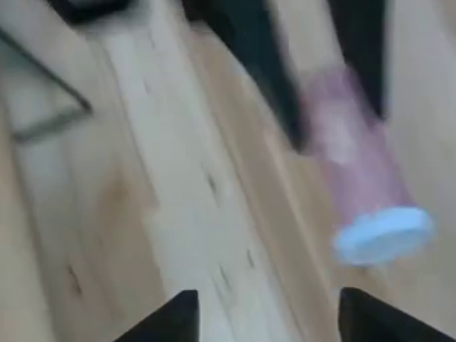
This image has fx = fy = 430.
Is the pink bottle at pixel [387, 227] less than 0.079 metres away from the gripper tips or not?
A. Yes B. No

A

